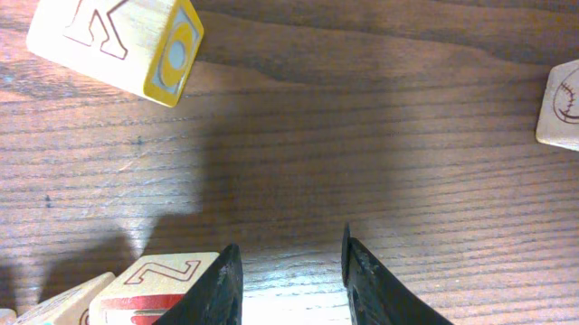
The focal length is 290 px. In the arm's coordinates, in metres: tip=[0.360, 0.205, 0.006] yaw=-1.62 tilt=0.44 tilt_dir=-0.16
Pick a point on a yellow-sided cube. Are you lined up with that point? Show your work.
Yellow-sided cube: pixel (128, 41)
Going straight down, the gripper lands at: (284, 255)
Gap right in the picture ≈ -0.040 m
Gap up in the picture ≈ 0.065 m
Picture right, in the arm's axes = (cos(yaw), sin(yaw)) = (cos(-1.62), sin(-1.62)) = (-0.049, -0.999)
Picture up, in the arm's axes = (-sin(yaw), cos(yaw)) = (0.999, -0.049)
Move = gap right · picture right + gap up · picture up = -0.040 · (-0.049, -0.999) + 0.065 · (0.999, -0.049) = (0.067, 0.037) m
Goal = tip + move = (0.360, 0.205) + (0.067, 0.037) = (0.427, 0.242) m
Distance to move = √(0.067² + 0.037²) = 0.077 m
Lined up (within 0.02 m)? 0.077 ≥ 0.02, so no
